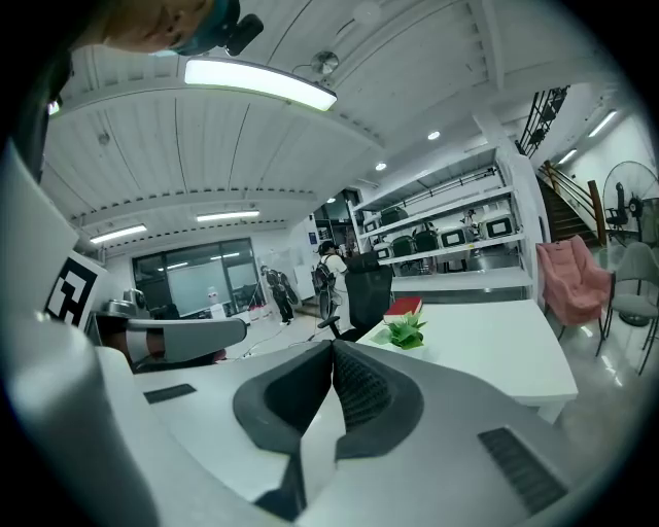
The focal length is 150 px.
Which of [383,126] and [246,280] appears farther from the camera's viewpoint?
[246,280]

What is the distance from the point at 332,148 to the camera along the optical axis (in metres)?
2.08

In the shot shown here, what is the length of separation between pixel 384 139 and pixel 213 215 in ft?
10.51

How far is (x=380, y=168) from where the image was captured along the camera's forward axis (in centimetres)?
621.9

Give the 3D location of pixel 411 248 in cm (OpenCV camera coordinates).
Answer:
(98.1, -19.9, 181.7)

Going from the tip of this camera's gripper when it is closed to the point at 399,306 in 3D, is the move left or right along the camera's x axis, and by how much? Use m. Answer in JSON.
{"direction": "right", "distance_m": 0.405}

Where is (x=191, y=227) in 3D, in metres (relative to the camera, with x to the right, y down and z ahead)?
(-3.573, -0.919, 3.040)

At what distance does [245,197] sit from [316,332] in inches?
110.24

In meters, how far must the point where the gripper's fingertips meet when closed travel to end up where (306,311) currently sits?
3.90

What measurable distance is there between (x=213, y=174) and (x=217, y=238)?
241.5 cm

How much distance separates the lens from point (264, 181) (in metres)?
2.44

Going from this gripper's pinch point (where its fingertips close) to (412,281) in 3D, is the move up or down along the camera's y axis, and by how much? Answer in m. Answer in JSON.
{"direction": "down", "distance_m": 0.191}

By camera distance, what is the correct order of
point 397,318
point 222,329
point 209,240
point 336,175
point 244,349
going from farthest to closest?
point 209,240, point 336,175, point 244,349, point 397,318, point 222,329

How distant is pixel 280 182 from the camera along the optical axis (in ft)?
8.65

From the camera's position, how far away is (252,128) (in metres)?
1.32

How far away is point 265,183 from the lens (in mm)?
2504

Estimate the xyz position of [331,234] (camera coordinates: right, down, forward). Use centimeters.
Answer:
(-8.3, -124.6, 628.3)

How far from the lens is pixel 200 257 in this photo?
11.251 feet

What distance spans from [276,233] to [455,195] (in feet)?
23.38

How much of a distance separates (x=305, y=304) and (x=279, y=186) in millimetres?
3135

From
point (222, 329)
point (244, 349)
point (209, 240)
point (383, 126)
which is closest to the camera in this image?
point (222, 329)

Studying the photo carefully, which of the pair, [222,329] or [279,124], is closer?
[222,329]

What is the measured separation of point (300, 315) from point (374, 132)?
399.1 centimetres

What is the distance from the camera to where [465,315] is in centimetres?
59.5

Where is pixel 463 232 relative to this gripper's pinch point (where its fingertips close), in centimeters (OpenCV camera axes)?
(125.5, -36.3, 110.0)

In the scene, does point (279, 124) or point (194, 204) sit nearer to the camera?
point (279, 124)

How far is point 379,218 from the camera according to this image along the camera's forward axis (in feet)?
6.72
